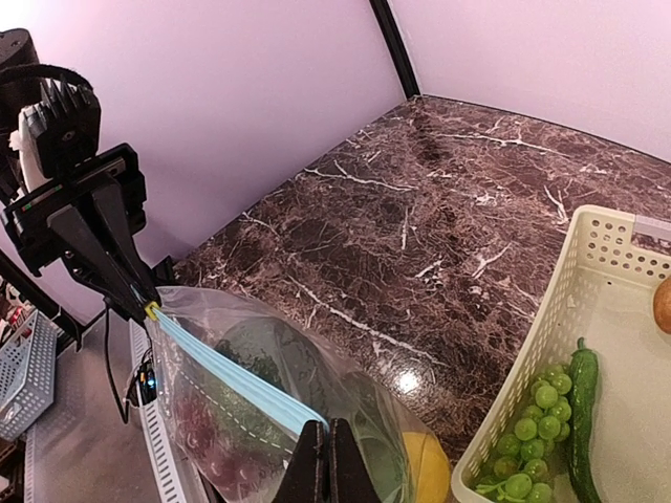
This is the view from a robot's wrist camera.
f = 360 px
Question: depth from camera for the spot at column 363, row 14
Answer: Its depth is about 0.715 meters.

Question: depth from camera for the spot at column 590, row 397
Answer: Its depth is about 0.225 meters.

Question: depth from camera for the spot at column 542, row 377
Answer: Its depth is about 0.268 meters.

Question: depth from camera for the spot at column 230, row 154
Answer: Its depth is about 0.704 meters.

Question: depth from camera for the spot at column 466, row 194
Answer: Its depth is about 0.500 meters.

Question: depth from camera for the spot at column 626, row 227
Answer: Its depth is about 0.266 meters.

